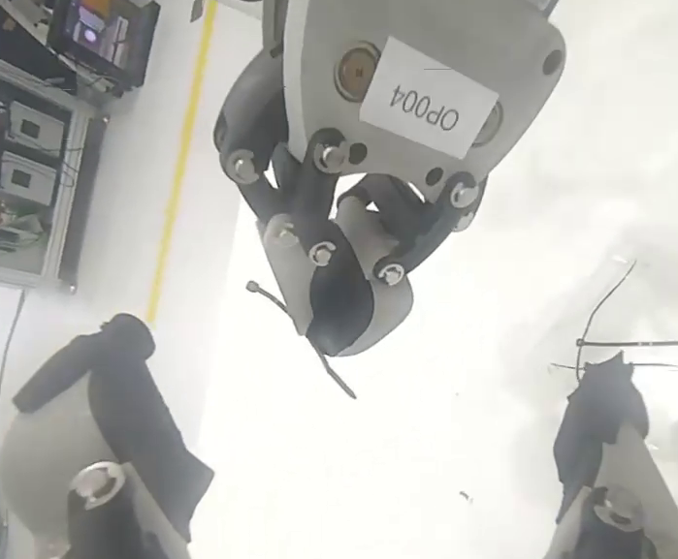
The image puts pixel (x=184, y=305) at a depth of 200.8cm.
Of pixel (x=395, y=348) and pixel (x=143, y=231), the shallower in depth is pixel (x=395, y=348).
The distance from the camera to pixel (x=11, y=301) is 366.4cm.
Weighing pixel (x=263, y=159) against pixel (x=623, y=171) for camera distance, the nearer is pixel (x=263, y=159).
Between pixel (x=11, y=301) and pixel (x=263, y=159), the distance is 439.4cm.
Pixel (x=623, y=171) lies at a distance from pixel (x=184, y=305) of about 193.8cm.
